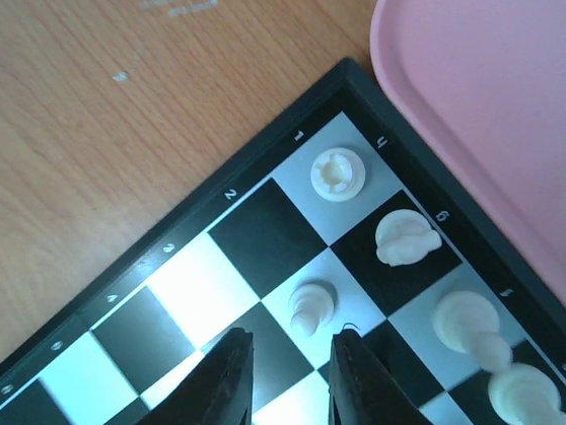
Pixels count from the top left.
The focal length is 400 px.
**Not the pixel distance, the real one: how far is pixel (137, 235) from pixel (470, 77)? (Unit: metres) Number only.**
0.14

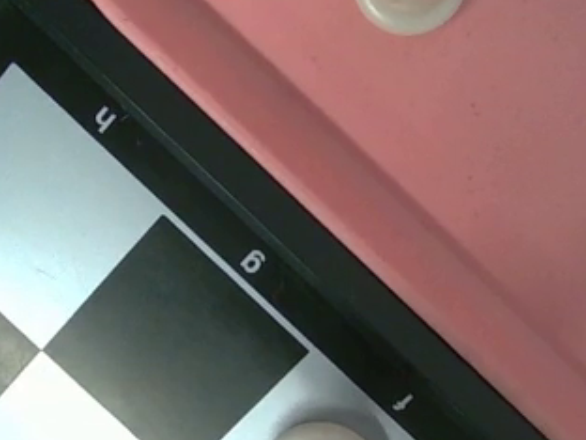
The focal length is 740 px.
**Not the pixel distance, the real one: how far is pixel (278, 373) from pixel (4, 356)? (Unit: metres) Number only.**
0.05

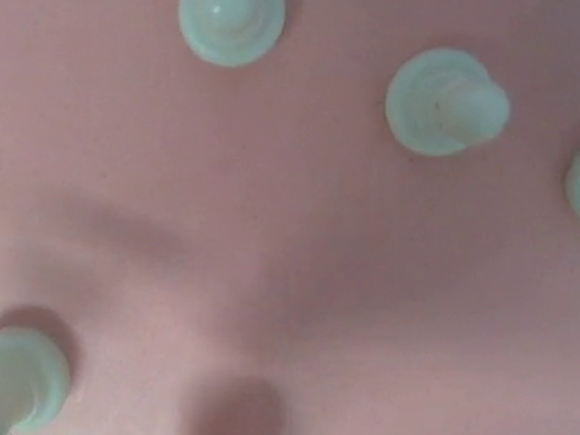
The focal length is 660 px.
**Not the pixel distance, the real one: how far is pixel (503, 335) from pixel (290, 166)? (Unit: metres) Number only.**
0.05

